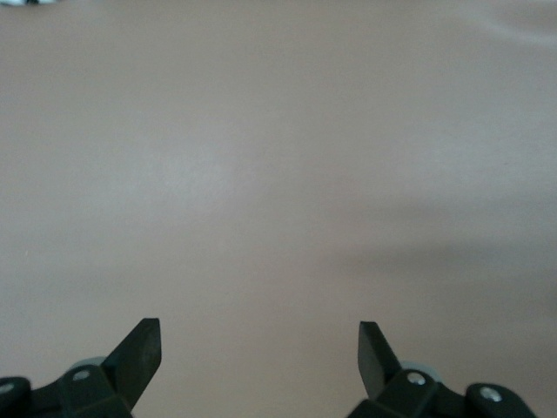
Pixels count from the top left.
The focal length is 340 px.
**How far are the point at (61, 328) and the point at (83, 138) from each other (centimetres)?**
Approximately 34.1 cm.

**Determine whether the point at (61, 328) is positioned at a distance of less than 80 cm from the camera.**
yep

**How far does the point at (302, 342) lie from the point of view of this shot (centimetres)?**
Approximately 57.8 cm.

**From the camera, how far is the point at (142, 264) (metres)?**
Looks like 0.586 m.

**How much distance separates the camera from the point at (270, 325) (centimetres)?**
I'd estimate 58.0 cm.

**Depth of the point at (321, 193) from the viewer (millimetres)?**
Roughly 561 mm.

